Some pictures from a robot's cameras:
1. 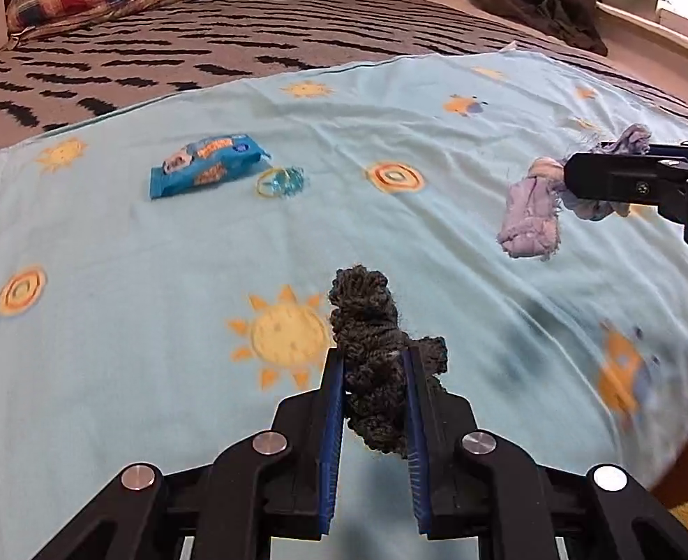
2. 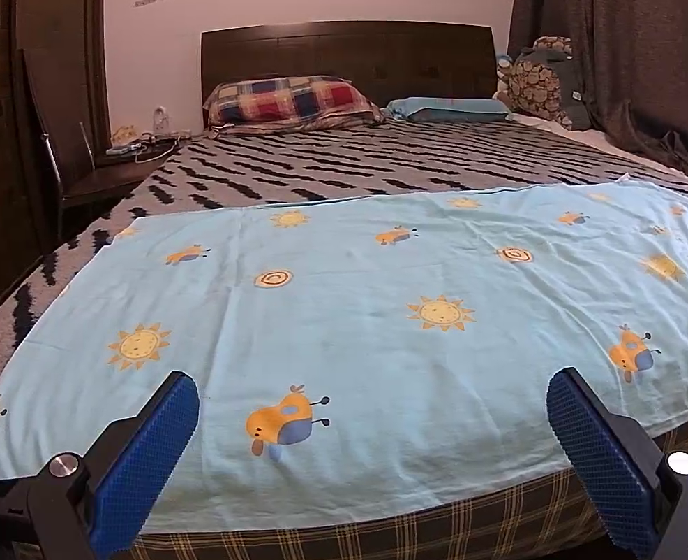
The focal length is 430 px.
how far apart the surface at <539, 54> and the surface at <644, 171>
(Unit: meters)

1.113

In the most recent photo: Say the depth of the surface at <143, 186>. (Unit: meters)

0.988

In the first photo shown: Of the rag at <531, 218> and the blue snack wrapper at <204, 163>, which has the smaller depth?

rag

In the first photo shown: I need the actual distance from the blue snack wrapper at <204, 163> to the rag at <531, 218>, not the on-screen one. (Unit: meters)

0.252

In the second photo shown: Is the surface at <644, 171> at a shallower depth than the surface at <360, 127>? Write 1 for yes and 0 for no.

1

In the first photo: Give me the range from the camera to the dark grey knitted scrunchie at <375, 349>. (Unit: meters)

0.120

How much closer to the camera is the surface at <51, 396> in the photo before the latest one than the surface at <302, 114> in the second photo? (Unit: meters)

1.418

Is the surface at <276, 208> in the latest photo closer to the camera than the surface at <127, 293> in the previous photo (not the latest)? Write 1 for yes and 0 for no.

0

